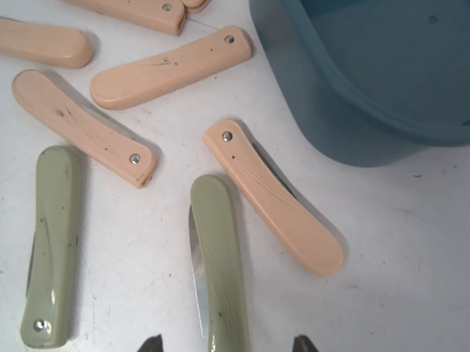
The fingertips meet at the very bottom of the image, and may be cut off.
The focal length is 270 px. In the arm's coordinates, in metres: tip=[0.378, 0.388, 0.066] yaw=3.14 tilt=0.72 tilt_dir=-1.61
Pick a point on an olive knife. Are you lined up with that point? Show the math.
Olive knife: at (221, 273)
Where the gripper would land, going straight down: (226, 329)
Gap right in the image ~ -0.003 m
Gap up in the image ~ 0.025 m
Image right, in the arm's axes = (cos(yaw), sin(yaw)) = (cos(3.14), sin(3.14)) = (-1.000, 0.002)
Image up, in the arm's axes = (-sin(yaw), cos(yaw)) = (-0.002, -1.000)
Move = gap right * image right + gap up * image up = -0.003 * (-1.000, 0.002) + 0.025 * (-0.002, -1.000) = (0.003, -0.025) m
Goal = tip + move = (0.378, 0.388) + (0.003, -0.025) = (0.381, 0.363) m
Length of the move = sqrt(0.003**2 + (-0.025)**2) = 0.025 m
Lined up (within 0.02 m)? 0.025 >= 0.02, so no
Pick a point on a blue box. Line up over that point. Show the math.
Blue box: at (434, 64)
Where the gripper would land, going straight down: (226, 329)
Gap right in the image ~ 0.128 m
Gap up in the image ~ 0.143 m
Image right, in the arm's axes = (cos(yaw), sin(yaw)) = (cos(3.14), sin(3.14)) = (-1.000, 0.002)
Image up, in the arm's axes = (-sin(yaw), cos(yaw)) = (-0.002, -1.000)
Move = gap right * image right + gap up * image up = 0.128 * (-1.000, 0.002) + 0.143 * (-0.002, -1.000) = (-0.128, -0.143) m
Goal = tip + move = (0.378, 0.388) + (-0.128, -0.143) = (0.250, 0.245) m
Length of the move = sqrt((-0.128)**2 + (-0.143)**2) = 0.192 m
Lined up before the move (within 0.02 m)? 0.192 >= 0.02, so no
